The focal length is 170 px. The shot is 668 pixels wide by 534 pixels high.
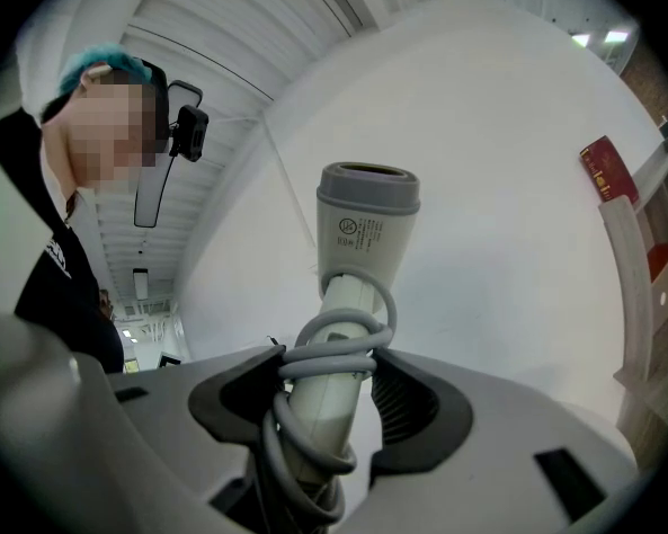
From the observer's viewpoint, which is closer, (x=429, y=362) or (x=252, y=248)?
(x=429, y=362)

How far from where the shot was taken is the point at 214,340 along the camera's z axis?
4.599 feet

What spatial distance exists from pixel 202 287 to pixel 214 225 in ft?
2.30

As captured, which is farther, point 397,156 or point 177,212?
point 177,212

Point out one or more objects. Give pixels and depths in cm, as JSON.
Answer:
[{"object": "barrel", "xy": [362, 234], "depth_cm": 10.6}, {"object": "handle", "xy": [331, 375], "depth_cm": 8.0}]

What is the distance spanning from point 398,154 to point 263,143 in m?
0.92

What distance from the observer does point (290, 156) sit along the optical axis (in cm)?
79.7

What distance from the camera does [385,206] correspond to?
98mm

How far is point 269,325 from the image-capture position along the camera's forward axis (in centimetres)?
89.2

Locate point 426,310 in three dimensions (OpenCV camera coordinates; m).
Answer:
(0.289, 0.136, 0.488)

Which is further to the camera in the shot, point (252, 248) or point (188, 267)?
point (188, 267)

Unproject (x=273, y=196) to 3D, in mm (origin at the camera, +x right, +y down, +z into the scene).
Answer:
(-332, -386, 862)

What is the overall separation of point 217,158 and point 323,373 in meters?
1.77

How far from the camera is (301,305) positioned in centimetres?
76.1

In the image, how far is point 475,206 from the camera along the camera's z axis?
1.324ft

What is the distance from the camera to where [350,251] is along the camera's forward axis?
0.371ft

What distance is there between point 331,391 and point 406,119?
788 mm

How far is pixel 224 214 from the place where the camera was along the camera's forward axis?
1.20m
